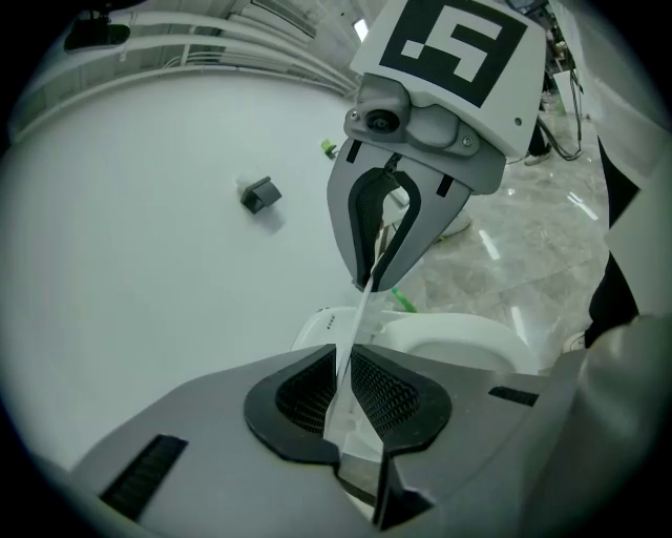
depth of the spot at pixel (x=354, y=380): 10.1 centimeters
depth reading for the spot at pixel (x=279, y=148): 96.2 centimeters
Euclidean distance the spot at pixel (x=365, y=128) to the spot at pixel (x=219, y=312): 68.1 centimeters
